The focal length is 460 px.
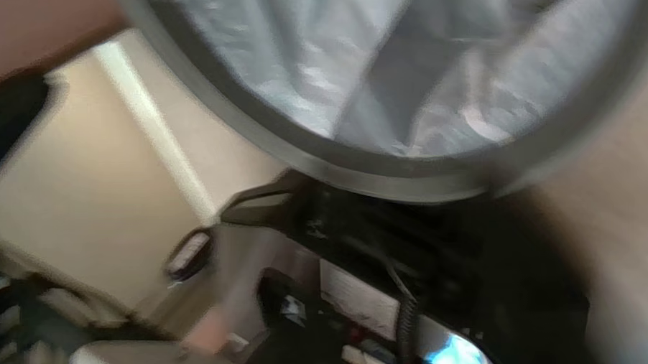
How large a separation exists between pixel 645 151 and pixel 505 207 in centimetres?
19.1

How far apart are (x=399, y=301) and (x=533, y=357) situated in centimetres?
14.4

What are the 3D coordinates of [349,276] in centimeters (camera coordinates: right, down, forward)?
(2.4, 8.9, 43.3)

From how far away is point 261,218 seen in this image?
490mm

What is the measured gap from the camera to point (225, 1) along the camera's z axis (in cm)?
28.2

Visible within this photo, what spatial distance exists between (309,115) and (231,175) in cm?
73.3

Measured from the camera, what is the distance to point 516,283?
0.47 meters

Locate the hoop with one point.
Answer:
(374, 177)

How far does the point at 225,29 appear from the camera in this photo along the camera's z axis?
0.949 feet

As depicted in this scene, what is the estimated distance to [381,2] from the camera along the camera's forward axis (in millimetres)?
261

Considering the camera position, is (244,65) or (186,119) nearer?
(244,65)

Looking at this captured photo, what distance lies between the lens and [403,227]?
0.47m

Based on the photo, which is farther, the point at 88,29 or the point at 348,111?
the point at 88,29

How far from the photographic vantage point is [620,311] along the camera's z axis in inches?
23.08

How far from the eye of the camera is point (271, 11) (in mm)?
280

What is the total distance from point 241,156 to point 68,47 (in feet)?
1.14

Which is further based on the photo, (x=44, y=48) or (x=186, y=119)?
(x=186, y=119)

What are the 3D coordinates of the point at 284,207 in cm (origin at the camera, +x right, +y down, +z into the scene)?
(-4.1, 2.6, 48.8)
